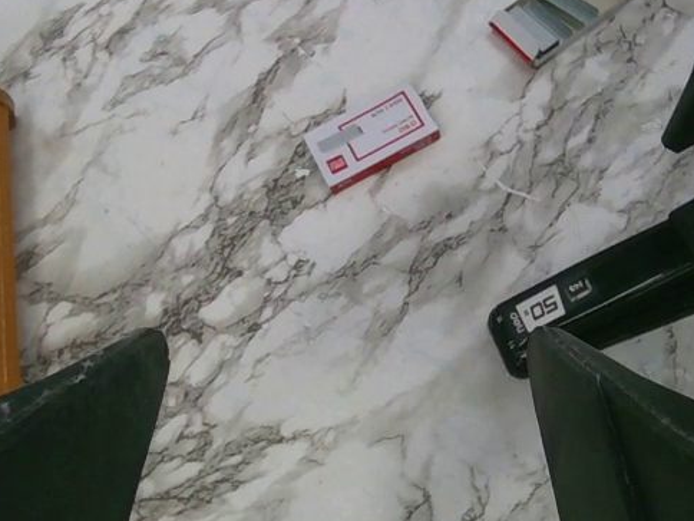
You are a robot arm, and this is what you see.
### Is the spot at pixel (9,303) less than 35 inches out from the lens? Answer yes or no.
Yes

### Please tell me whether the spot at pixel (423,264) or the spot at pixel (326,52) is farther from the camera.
It would be the spot at pixel (326,52).

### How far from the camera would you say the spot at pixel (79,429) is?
The depth is 4.1 inches.

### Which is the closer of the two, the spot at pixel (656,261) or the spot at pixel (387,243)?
That's the spot at pixel (656,261).

